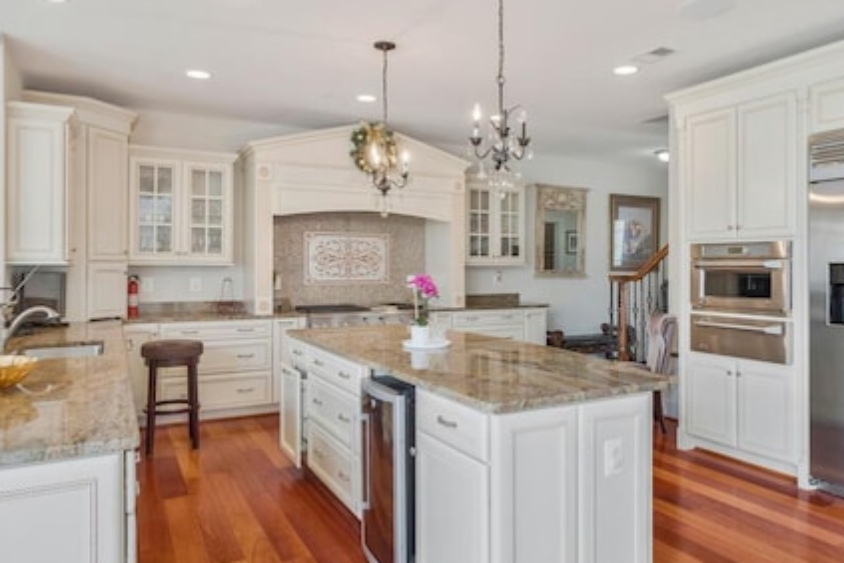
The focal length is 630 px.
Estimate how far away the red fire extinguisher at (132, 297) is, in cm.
528.5
